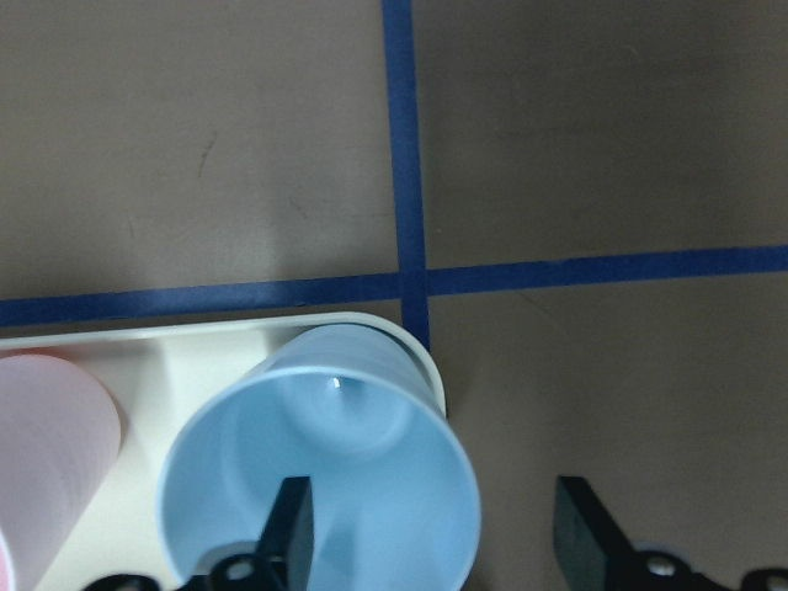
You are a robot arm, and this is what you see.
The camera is 0.206 meters above the work surface.
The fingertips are 0.061 meters off the work surface.
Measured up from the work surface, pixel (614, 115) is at 0.000 meters.
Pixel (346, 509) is 0.032 meters above the work surface.
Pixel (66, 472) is 0.050 meters above the work surface.
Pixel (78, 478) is 0.043 meters above the work surface.
